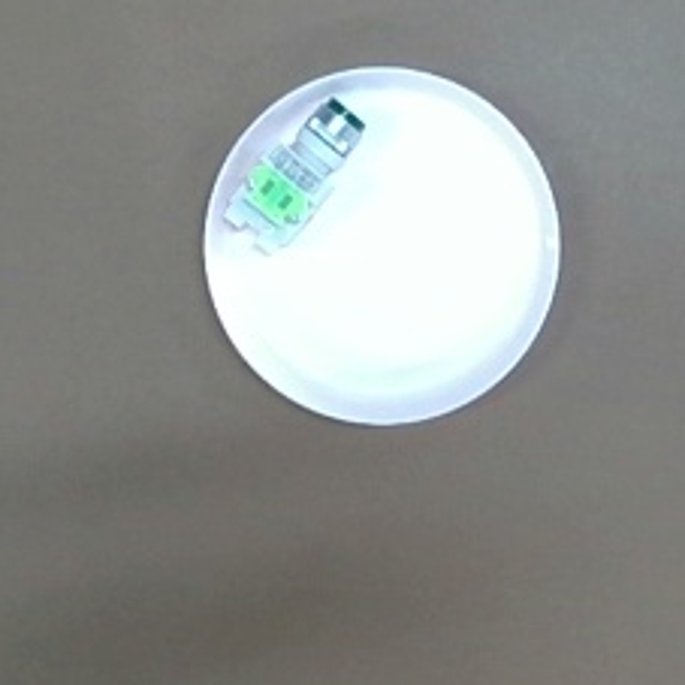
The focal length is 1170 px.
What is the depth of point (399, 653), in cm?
64.6
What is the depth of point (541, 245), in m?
0.613
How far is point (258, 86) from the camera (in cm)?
61.5
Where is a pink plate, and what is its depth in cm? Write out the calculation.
Pixel: (411, 312)
Endpoints: (381, 67), (381, 426)
Size in the image = 426 - 67 = 359 px
Physical size ≈ 18.7 cm
Depth = focal length * physical size / size in the image = 1170 * 18.7 / 359 = 60.9 cm
